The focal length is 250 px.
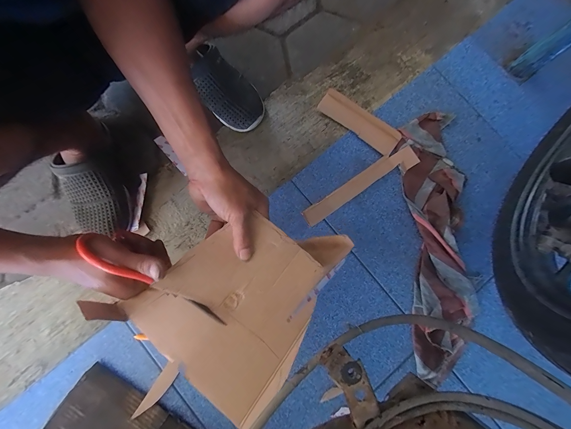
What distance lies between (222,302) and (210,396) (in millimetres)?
97

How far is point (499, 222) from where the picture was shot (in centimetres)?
51.8

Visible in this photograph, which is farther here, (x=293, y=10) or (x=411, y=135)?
(x=293, y=10)

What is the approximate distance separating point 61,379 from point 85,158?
38.6cm

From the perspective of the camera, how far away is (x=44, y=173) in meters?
0.526

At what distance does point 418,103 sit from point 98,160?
2.127 feet

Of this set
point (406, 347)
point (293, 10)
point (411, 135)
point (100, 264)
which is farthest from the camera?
point (293, 10)

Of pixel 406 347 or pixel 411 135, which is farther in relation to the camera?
pixel 411 135

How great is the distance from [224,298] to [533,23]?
89.9 centimetres

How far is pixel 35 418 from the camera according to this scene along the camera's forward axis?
435 millimetres

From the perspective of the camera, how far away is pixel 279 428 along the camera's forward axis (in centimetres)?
45.0

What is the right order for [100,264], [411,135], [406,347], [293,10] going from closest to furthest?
1. [100,264]
2. [406,347]
3. [411,135]
4. [293,10]

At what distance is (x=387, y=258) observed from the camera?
50.0cm

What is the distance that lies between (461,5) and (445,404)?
886 millimetres

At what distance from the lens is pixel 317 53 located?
600 millimetres

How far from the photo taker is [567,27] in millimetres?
456

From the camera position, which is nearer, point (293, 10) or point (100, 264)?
point (100, 264)

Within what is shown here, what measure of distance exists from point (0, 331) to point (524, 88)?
1.170m

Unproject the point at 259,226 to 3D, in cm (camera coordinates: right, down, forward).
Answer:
(-3.4, 1.6, 33.2)

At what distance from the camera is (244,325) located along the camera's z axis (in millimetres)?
305

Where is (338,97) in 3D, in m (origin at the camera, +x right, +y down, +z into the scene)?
(0.112, -0.247, 0.539)

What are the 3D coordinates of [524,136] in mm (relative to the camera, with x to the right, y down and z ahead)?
(510, -166, 544)

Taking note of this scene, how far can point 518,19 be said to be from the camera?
605 millimetres
